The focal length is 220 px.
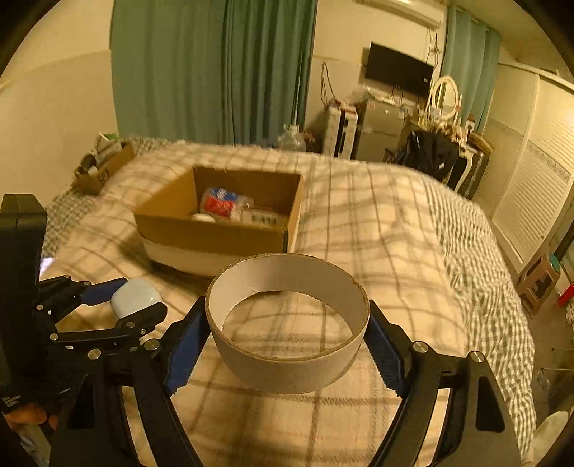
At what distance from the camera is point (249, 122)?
220.3 centimetres

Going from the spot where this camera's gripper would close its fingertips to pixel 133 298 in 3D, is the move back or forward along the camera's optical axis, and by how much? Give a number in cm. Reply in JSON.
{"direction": "forward", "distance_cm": 2.6}

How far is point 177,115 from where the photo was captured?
1287 mm

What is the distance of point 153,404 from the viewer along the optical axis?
0.041m

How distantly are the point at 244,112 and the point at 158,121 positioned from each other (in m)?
1.273

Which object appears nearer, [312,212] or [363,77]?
[312,212]

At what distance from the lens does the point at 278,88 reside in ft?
6.339

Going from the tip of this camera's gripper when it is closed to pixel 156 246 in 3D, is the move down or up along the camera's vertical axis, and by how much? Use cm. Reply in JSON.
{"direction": "up", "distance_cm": 2.8}

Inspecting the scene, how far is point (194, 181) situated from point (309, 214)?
0.239m

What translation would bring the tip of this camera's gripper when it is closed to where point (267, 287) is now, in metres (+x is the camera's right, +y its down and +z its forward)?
(-0.014, -0.006, 0.015)

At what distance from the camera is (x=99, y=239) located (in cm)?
27.4

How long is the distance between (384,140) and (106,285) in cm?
220.0

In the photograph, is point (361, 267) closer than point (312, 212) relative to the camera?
Yes

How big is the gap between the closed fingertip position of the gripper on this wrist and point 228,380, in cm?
10.0

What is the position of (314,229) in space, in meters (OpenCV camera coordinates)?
(0.050, -0.022, 0.399)

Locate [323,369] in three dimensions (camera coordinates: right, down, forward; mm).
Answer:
(15, 52, 78)

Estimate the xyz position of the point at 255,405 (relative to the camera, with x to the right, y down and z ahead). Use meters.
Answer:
(-0.023, 0.123, 0.131)

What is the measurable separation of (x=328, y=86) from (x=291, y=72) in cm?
41.6

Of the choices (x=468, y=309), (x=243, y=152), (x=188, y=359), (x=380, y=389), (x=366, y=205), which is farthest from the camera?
(x=243, y=152)

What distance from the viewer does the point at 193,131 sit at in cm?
159.7

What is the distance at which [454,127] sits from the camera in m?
1.040

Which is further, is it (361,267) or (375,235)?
(375,235)

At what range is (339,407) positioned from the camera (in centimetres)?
12.0

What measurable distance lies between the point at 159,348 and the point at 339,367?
0.075 m

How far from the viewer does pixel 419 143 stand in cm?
114.5

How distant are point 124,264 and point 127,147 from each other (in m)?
0.552

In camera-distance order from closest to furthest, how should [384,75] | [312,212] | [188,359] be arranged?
1. [188,359]
2. [312,212]
3. [384,75]
